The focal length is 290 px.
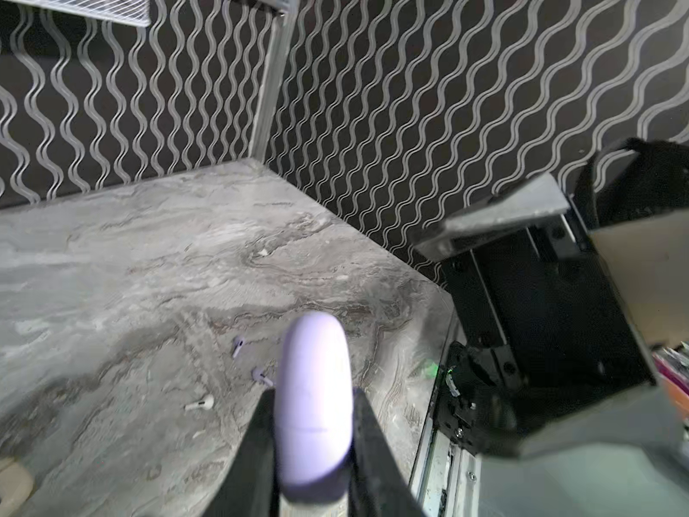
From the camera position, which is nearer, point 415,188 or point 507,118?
point 507,118

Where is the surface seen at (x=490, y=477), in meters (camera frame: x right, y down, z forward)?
(0.207, 0.294, 0.459)

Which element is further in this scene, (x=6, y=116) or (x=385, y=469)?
(x=6, y=116)

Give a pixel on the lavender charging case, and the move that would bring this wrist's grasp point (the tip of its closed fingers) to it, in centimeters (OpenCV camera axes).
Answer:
(314, 403), offset (0.3, -1.3, -2.6)

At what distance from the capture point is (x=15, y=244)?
1.271 ft

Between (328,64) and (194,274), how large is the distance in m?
0.60

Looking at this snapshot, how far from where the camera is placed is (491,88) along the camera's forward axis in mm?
597

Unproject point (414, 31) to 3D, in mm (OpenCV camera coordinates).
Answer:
(149, -459, 616)

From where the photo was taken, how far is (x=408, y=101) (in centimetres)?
67.3

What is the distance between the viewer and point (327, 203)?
0.88 metres

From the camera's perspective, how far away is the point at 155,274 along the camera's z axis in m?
0.45

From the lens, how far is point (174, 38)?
1.753ft

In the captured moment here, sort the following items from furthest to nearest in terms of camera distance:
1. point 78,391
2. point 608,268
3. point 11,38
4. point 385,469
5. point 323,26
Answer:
point 323,26, point 11,38, point 78,391, point 608,268, point 385,469

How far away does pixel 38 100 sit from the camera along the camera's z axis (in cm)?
40.8

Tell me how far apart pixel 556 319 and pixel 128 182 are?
77.1cm

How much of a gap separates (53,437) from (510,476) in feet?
1.93

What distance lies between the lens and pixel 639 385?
12.7 centimetres

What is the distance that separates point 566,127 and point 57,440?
0.86 meters
